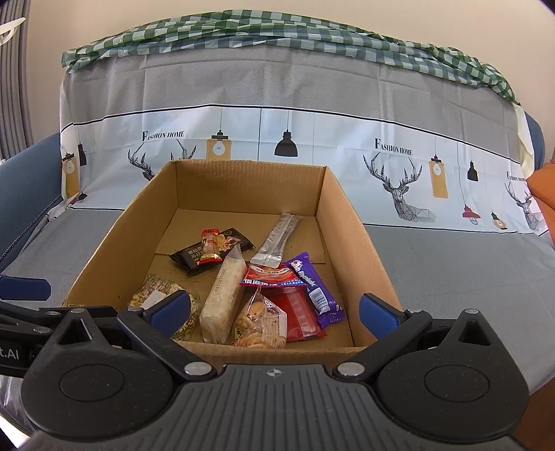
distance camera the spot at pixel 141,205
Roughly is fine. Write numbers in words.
Thirty-two centimetres.
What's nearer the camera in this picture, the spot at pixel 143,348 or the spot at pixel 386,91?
The spot at pixel 143,348.
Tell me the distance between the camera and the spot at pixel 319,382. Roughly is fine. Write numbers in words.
Five centimetres.
